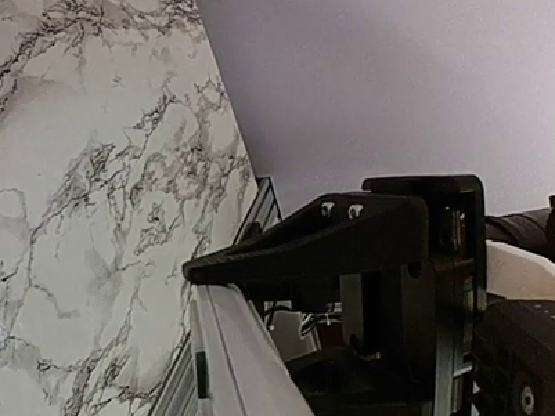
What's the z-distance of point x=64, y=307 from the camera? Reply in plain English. Depth: 31.3 centimetres.
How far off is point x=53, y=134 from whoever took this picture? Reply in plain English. Roughly 32.5 centimetres.
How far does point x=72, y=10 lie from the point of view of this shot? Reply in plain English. It's roughly 35.8 centimetres from the lens.
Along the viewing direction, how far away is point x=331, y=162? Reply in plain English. Maybe 73.1 centimetres.
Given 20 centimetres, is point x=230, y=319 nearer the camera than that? Yes
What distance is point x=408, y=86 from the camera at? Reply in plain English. 64.1 centimetres from the camera.
